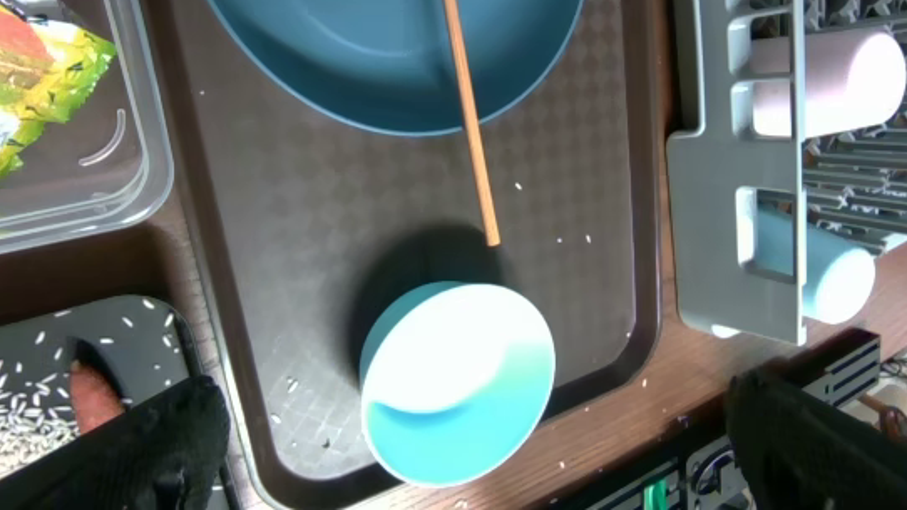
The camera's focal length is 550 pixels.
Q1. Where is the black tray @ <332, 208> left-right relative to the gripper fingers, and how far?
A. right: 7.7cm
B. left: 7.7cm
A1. B

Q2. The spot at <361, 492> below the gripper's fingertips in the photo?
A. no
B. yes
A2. B

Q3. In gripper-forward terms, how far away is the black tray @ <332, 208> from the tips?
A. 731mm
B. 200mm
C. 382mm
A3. B

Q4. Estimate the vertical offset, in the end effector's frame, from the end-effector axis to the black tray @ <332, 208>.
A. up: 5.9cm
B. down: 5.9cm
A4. B

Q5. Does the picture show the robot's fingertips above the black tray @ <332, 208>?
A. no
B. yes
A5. A

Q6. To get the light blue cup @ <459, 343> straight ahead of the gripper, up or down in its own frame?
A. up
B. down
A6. B

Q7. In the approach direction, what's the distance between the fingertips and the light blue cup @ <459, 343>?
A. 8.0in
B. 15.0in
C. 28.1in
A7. A

